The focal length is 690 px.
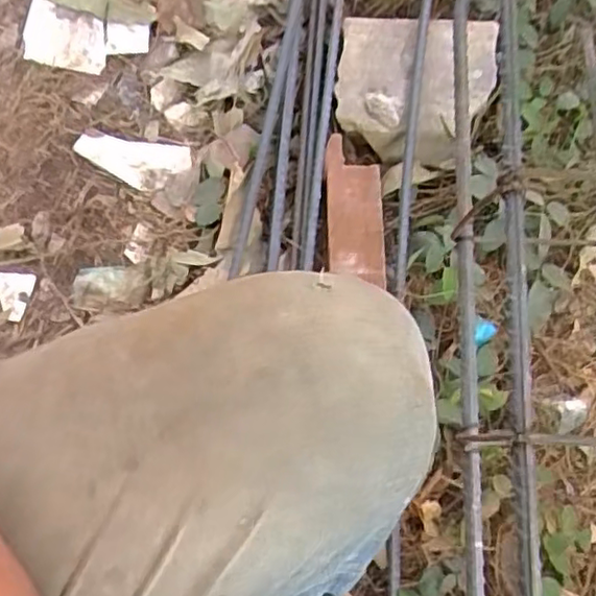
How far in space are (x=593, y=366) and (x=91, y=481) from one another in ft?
1.785

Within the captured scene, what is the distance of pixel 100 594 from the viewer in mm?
258

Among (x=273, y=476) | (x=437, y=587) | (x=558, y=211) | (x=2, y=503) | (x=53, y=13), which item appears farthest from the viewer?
(x=53, y=13)

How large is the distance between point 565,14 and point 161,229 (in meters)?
0.507

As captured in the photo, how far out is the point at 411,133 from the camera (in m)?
0.704

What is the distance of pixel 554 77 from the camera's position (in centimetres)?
74.1

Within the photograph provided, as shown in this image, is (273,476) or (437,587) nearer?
(273,476)

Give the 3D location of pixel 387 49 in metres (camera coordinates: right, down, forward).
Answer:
(0.095, -0.263, 0.724)

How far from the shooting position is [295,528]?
0.795 feet

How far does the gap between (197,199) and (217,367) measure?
467mm

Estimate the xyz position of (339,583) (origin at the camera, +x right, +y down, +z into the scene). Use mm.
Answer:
(17, 116, 279)

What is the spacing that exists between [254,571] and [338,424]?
0.063 m

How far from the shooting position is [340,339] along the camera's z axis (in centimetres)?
24.7

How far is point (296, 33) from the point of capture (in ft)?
2.502

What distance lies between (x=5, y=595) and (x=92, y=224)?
19.64 inches

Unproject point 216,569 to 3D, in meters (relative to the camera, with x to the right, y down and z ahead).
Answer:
(-0.029, 0.097, 0.246)

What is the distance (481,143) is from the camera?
2.411 ft

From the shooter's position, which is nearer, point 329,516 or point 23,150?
point 329,516

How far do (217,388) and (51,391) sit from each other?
0.069 meters

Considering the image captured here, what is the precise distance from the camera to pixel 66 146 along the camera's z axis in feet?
2.319

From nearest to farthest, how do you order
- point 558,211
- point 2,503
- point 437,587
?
point 2,503 → point 437,587 → point 558,211

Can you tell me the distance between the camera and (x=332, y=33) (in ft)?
2.494

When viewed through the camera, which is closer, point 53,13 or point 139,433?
point 139,433
